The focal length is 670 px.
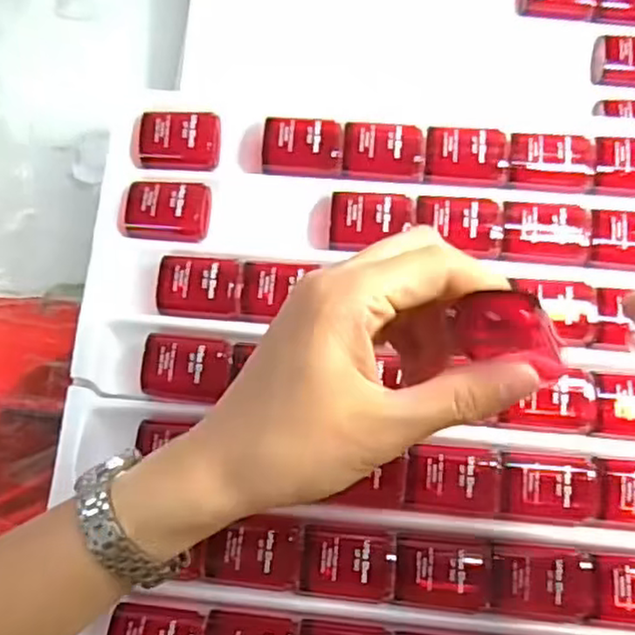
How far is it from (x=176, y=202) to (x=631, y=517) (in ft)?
0.872

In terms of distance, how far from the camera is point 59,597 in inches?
8.73

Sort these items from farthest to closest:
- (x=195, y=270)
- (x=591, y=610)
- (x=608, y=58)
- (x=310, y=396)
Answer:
(x=608, y=58), (x=195, y=270), (x=591, y=610), (x=310, y=396)

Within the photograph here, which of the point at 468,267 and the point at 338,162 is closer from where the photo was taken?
the point at 468,267

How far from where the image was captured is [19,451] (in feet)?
1.335

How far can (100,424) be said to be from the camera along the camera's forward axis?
33.4 centimetres

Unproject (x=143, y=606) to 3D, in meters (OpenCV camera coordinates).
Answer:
(-0.079, 0.132, 0.296)

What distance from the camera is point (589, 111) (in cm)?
42.9

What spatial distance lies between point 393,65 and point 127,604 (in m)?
0.369

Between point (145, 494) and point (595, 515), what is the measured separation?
0.204m

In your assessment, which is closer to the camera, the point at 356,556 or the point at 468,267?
the point at 468,267

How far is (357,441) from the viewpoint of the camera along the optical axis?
0.692 ft

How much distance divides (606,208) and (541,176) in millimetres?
36

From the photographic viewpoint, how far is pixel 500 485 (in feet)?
0.998

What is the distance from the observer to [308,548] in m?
0.296

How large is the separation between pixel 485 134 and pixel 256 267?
5.43 inches

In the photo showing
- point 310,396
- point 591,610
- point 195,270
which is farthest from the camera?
point 195,270

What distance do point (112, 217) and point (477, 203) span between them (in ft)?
0.619

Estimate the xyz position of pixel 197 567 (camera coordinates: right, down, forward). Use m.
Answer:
(-0.055, 0.114, 0.298)

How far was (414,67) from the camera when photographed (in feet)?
1.526

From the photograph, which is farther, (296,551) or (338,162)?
(338,162)

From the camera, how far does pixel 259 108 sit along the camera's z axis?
0.442m

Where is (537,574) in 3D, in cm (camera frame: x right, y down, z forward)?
(9.7, 11.4, 29.0)
